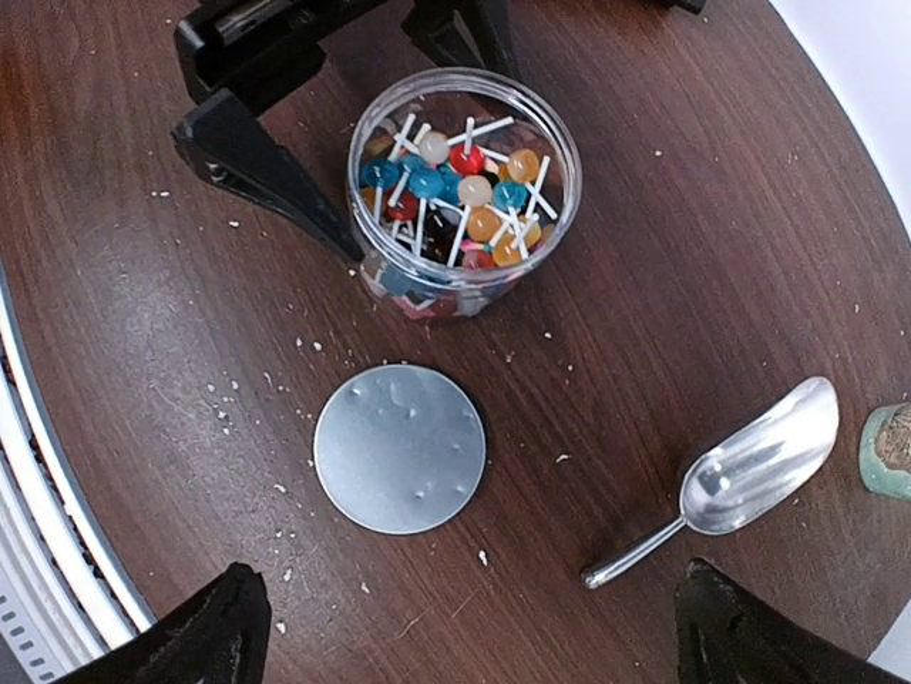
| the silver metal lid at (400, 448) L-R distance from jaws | Left: 3.2 cm. |
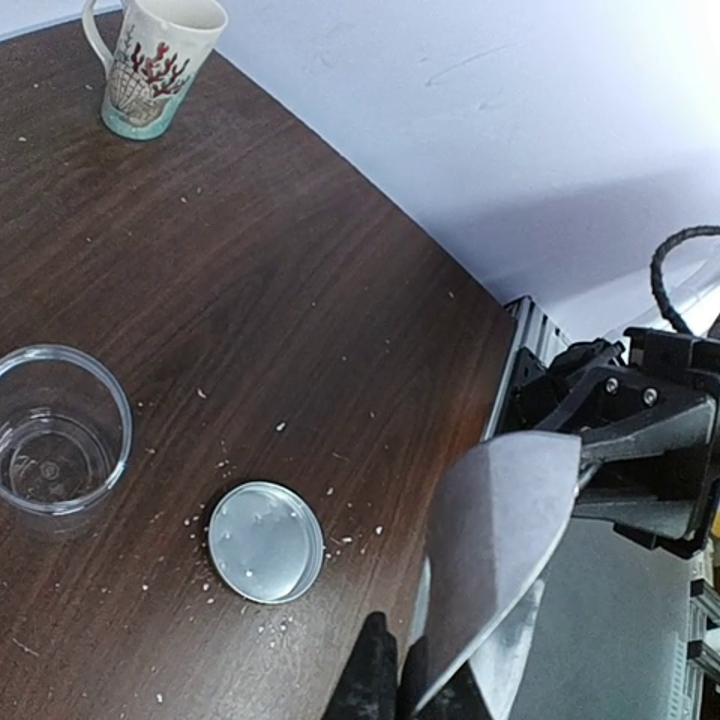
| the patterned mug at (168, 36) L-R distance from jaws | Left: 19.8 cm. |
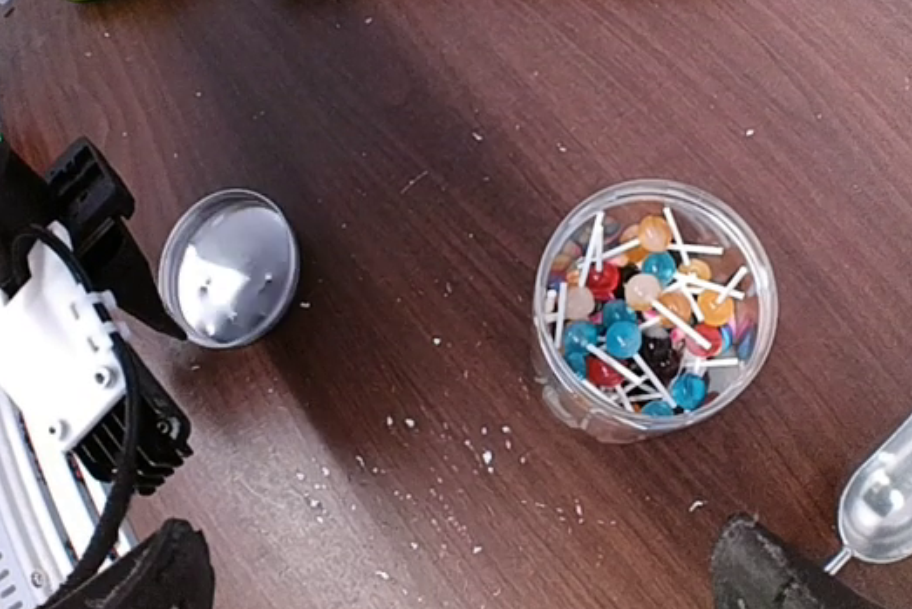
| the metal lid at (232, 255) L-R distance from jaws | Left: 12.4 cm. |
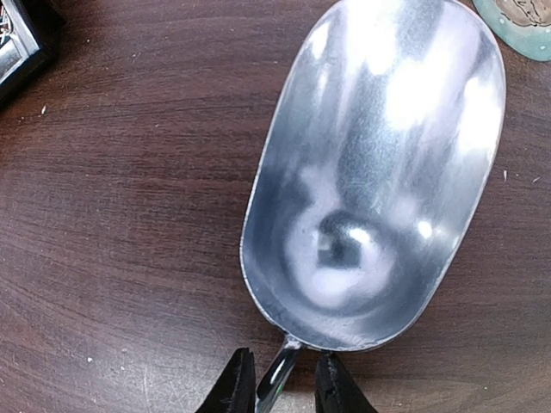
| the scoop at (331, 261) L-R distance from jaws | Right: 1.4 cm. |
